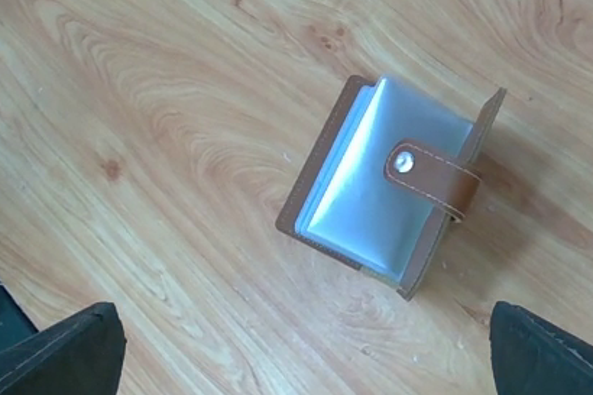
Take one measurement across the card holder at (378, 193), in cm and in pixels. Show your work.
True span ≈ 10.1 cm
Edge pixels: (346, 264), (431, 98)
Span in the image = √((431 − 346)² + (264 − 98)²) = 186 px
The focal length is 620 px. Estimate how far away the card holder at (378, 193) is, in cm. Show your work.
Distance = focal length × true span ÷ span in the image = 620 × 10.1 ÷ 186 = 33.7 cm
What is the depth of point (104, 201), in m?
0.421
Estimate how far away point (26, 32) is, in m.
0.469
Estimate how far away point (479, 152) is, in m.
0.337
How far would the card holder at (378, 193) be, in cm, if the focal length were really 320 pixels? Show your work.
Distance = focal length × true span ÷ span in the image = 320 × 10.1 ÷ 186 = 17.4 cm
